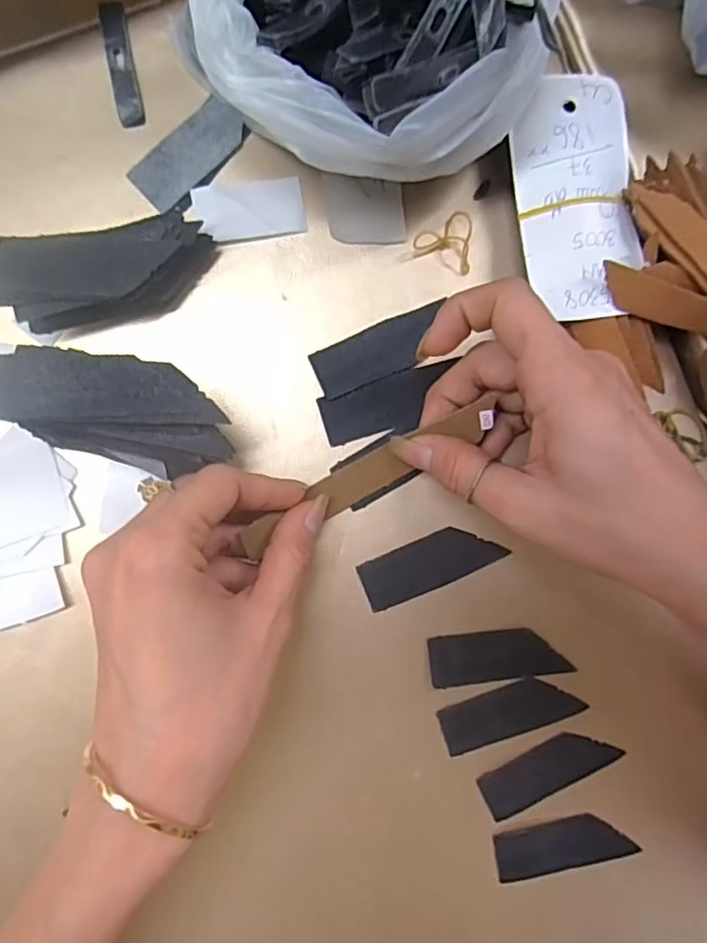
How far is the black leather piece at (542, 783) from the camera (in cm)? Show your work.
Edge pixels: (491, 814), (617, 747)
Real span ≈ 6.5 cm
Apparent span = √((617 − 491)² + (814 − 747)²) = 143 px
Focal length ≈ 590 px
Distance from the camera = focal length × real span ÷ apparent span = 590 × 6.5 ÷ 143 = 26.8 cm
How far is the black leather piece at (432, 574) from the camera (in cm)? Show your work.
Edge pixels: (371, 610), (509, 550)
Real span ≈ 6.7 cm
Apparent span = √((509 − 371)² + (610 − 550)²) = 150 px
Distance from the camera = focal length × real span ÷ apparent span = 590 × 6.7 ÷ 150 = 26.4 cm
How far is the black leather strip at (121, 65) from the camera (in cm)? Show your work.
Edge pixels: (109, 2), (133, 128)
Real span ≈ 5.5 cm
Apparent span = √((133 − 109)² + (128 − 2)²) = 128 px
Distance from the camera = focal length × real span ÷ apparent span = 590 × 5.5 ÷ 128 = 25.4 cm
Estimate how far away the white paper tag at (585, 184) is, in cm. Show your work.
Edge pixels: (556, 74), (588, 321)
Real span ≈ 10.5 cm
Apparent span = √((588 − 556)² + (321 − 74)²) = 249 px
Distance from the camera = focal length × real span ÷ apparent span = 590 × 10.5 ÷ 249 = 24.9 cm
